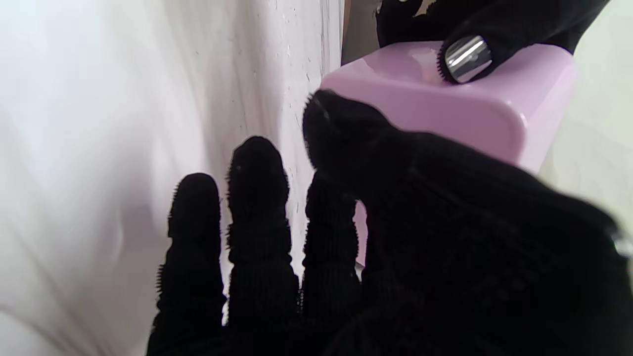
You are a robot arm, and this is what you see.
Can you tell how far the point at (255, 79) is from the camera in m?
Approximately 0.233 m.
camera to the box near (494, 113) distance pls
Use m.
Approximately 0.077 m.
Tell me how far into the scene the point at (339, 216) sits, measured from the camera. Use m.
Approximately 0.121 m.
